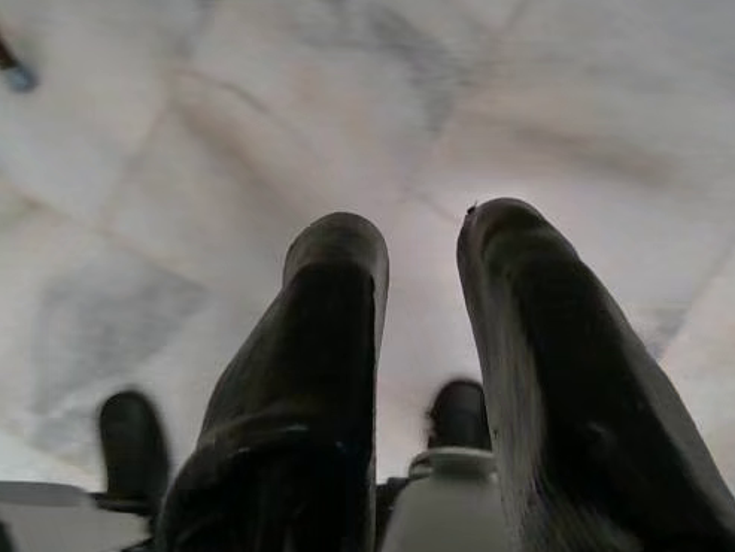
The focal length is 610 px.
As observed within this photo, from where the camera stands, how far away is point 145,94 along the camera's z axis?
26.80 inches

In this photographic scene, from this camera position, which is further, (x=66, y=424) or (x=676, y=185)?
(x=66, y=424)

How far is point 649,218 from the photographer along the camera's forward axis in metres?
0.62

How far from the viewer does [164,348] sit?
2.229 ft

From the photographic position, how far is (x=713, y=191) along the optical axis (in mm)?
615

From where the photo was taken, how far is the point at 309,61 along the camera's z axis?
66.4cm

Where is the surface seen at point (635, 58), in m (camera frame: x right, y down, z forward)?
(0.285, -0.230, 0.625)

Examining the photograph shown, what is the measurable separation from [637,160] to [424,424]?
364 mm

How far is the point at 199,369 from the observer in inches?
26.64

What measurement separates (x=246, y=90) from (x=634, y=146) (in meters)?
0.42

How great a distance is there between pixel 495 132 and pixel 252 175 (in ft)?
0.88

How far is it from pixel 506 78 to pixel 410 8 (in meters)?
0.13

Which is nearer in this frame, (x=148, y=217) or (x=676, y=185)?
(x=676, y=185)

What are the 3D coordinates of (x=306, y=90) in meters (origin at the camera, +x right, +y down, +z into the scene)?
(-0.066, -0.201, 0.664)

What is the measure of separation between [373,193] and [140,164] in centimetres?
25.8

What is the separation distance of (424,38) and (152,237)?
1.205 feet

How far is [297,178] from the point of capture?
0.67m

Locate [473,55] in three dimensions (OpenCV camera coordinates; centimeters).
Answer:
(11.4, -23.6, 64.5)

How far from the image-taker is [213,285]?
0.67 metres

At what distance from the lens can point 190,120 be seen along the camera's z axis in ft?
2.22
